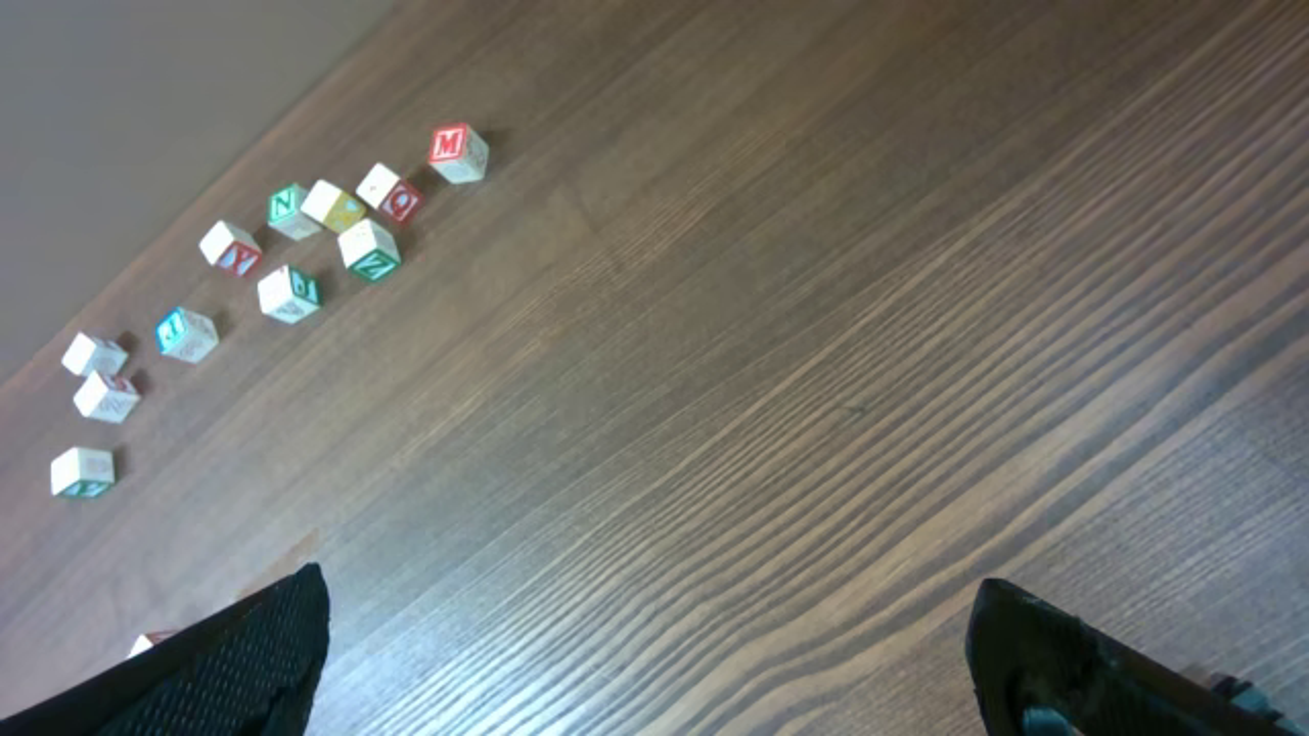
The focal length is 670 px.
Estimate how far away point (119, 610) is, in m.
0.50
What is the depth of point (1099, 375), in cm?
33.5
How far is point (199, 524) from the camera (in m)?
0.50
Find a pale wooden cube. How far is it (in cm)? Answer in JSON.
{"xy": [93, 354], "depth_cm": 55.9}
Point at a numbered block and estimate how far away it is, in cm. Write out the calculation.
Position in the image: (461, 152)
Edges: (430, 153), (487, 153)
Size in the image = 487 − 430 = 57 px
Real size ≈ 4.1 cm
Distance = focal length × real size / size in the image = 670 × 4.1 / 57 = 48.2 cm
